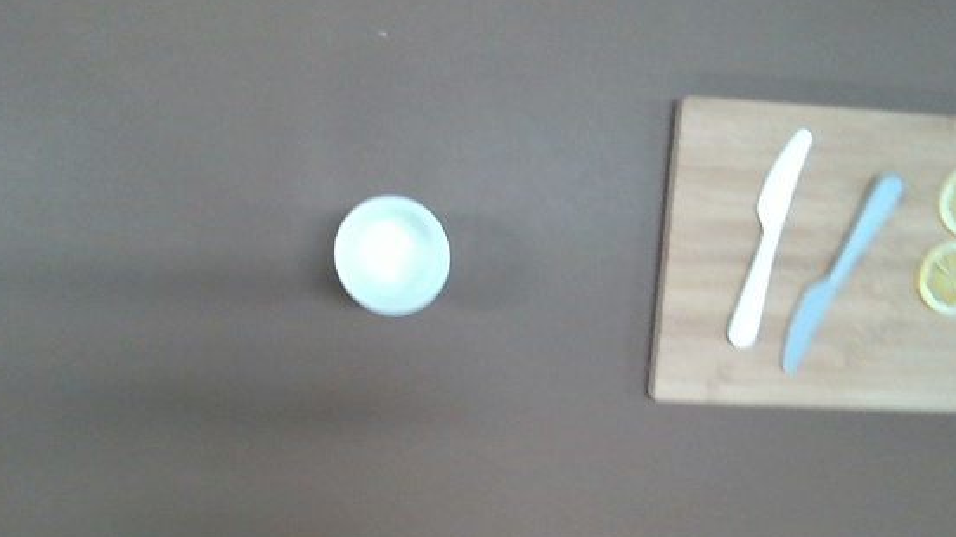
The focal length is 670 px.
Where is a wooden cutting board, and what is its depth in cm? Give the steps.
Pixel: (884, 354)
Endpoints: (839, 408), (852, 110)
Size in pixels = √((852 - 839)² + (408 - 110)²) = 298 px
Physical size ≈ 23.8 cm
Distance = focal length · physical size / size in pixels = 670 · 23.8 / 298 = 53.5 cm
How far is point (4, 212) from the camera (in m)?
0.498
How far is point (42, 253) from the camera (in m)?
0.505
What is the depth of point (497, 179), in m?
0.517
